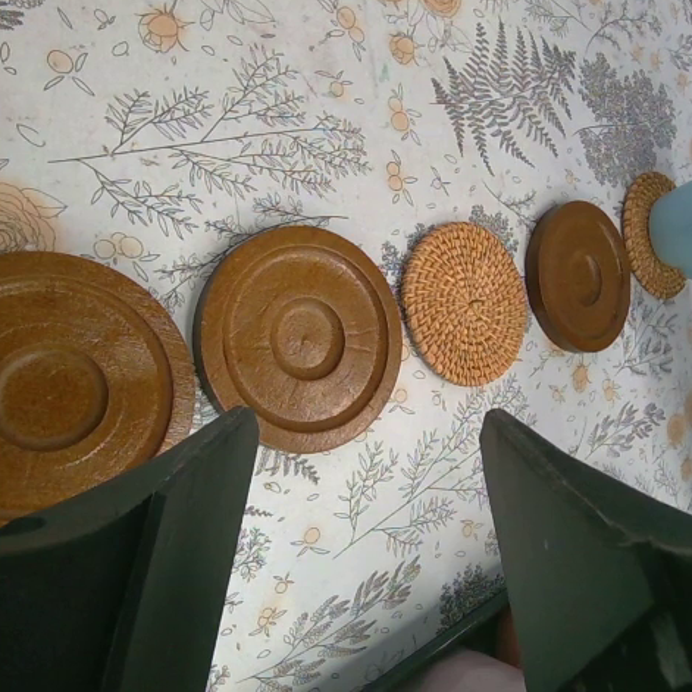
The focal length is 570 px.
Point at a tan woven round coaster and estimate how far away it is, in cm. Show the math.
Pixel: (463, 288)
Edge pixels: (430, 234), (500, 374)
Apparent size = √((500 - 430)² + (374 - 234)²) = 157 px
Physical size ≈ 9.6 cm
Depth = focal length · physical size / apparent size = 570 · 9.6 / 157 = 34.9 cm
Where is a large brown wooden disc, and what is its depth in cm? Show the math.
Pixel: (297, 318)
Edge pixels: (219, 268), (383, 406)
Apparent size = √((383 - 219)² + (406 - 268)²) = 214 px
Physical size ≈ 10.7 cm
Depth = focal length · physical size / apparent size = 570 · 10.7 / 214 = 28.5 cm
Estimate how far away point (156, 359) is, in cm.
23.4
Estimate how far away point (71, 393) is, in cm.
21.9
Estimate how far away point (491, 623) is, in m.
0.321
